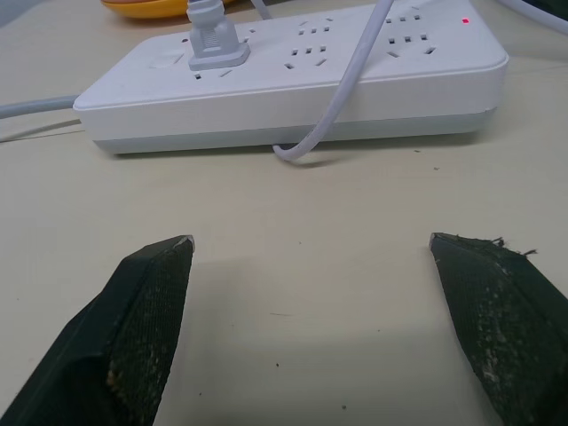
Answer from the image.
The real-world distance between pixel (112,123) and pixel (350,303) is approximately 14 cm.
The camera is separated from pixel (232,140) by 17 cm.
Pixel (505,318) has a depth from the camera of 7 cm.
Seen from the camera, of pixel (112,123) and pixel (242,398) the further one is pixel (112,123).
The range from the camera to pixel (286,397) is 9 cm.
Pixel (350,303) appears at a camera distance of 10 cm.
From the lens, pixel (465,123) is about 14 cm away.
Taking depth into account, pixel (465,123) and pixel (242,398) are 13 cm apart.
